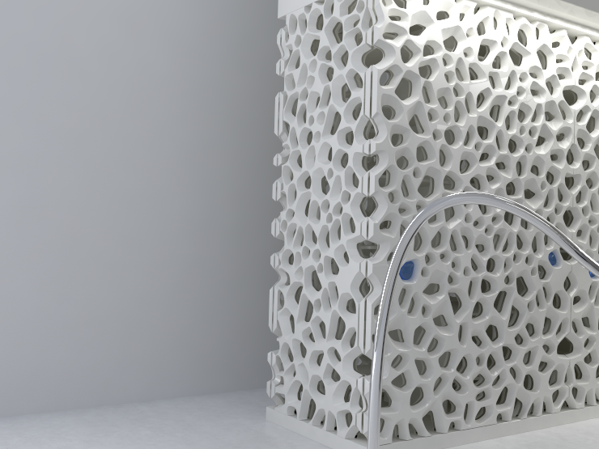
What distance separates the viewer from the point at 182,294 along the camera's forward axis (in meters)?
6.26

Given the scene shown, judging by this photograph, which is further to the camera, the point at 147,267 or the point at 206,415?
the point at 147,267

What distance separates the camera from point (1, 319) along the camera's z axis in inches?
215

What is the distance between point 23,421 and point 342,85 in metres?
3.37

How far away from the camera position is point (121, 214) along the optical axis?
597cm

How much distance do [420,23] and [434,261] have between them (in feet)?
5.27

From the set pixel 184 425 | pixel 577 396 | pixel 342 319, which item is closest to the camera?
pixel 342 319

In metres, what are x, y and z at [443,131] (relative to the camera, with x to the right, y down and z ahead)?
(0.98, -0.63, 4.85)

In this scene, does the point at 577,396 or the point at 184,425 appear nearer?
the point at 184,425

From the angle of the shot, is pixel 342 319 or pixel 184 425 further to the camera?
pixel 184 425

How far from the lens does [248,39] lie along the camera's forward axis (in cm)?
661

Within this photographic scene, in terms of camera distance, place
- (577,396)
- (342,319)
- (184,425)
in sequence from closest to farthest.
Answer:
(342,319) → (184,425) → (577,396)

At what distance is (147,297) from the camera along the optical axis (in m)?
6.09

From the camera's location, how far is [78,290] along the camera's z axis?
5780 mm

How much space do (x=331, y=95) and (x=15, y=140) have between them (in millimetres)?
2451

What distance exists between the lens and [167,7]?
20.3 feet

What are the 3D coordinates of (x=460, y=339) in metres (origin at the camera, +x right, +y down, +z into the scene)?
(1.15, 0.82, 5.10)

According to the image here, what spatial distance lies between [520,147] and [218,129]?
8.69ft

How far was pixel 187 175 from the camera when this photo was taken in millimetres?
6286

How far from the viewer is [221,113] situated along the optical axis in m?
6.46

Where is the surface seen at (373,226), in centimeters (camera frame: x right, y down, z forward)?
(47, 1, 451)

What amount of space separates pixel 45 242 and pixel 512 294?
11.7 feet

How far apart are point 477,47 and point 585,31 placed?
1226 millimetres
